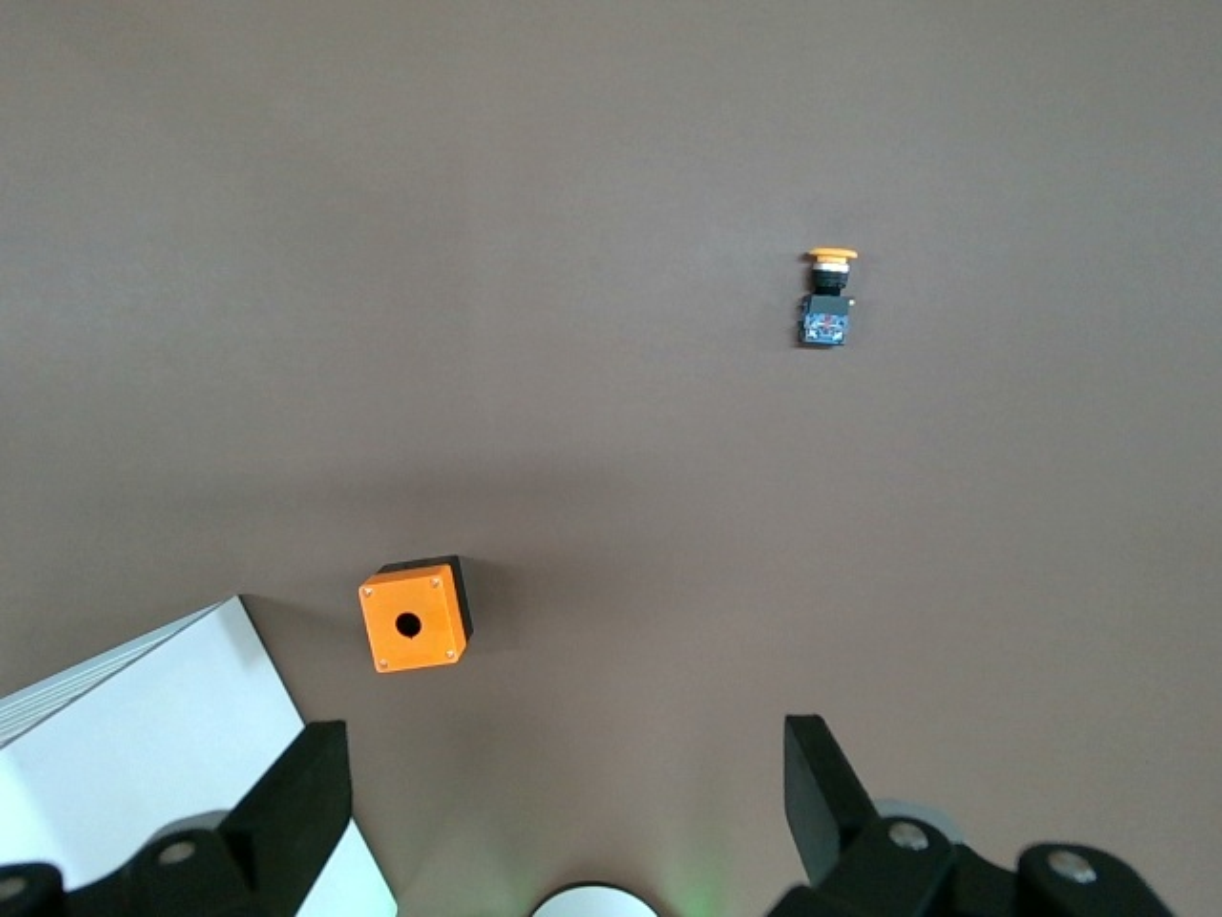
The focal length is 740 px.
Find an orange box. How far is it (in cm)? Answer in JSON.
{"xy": [413, 602], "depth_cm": 61.2}
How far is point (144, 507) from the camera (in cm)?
67.1
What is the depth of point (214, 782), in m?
0.548
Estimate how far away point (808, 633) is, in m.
0.670
